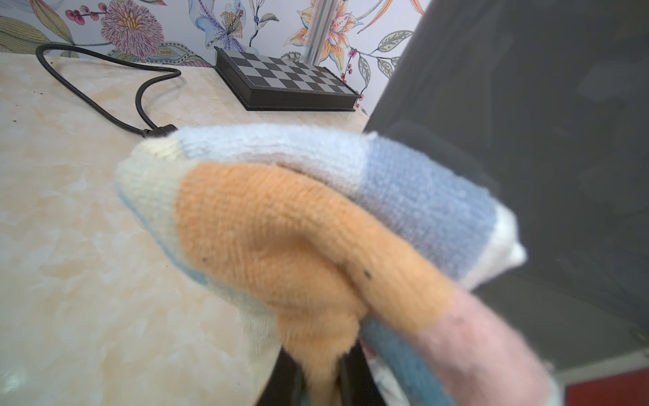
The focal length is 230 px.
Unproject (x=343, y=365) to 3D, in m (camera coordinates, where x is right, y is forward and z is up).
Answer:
(0.007, 0.061, -0.043)

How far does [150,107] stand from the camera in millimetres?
317

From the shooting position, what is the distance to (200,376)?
0.498 ft

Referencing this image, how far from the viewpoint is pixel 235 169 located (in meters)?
0.060

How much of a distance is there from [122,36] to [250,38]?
24.7cm

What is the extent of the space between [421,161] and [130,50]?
54.1 cm

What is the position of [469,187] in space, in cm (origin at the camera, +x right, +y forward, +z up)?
(4.1, 6.1, 0.2)

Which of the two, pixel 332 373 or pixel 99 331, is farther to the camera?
pixel 99 331

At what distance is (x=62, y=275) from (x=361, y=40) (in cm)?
69.1

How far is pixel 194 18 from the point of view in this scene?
0.435 metres

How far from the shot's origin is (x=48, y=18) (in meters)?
0.325

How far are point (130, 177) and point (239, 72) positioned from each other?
41.4 cm

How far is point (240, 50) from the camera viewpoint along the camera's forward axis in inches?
21.01

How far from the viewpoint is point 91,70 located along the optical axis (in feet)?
1.052

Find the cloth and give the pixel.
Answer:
(316,228)

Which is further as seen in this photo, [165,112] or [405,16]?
[405,16]

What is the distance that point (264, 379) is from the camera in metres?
0.077
